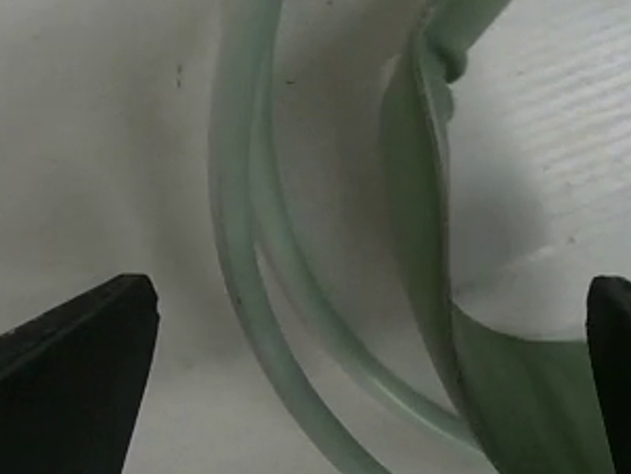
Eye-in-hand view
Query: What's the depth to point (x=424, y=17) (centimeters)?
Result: 14.5cm
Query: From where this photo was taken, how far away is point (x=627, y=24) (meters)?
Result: 0.149m
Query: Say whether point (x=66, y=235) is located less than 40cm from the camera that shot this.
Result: yes
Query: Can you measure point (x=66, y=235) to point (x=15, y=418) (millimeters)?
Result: 66mm
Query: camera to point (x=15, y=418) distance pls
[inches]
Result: 4.0in
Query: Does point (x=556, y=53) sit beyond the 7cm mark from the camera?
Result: yes
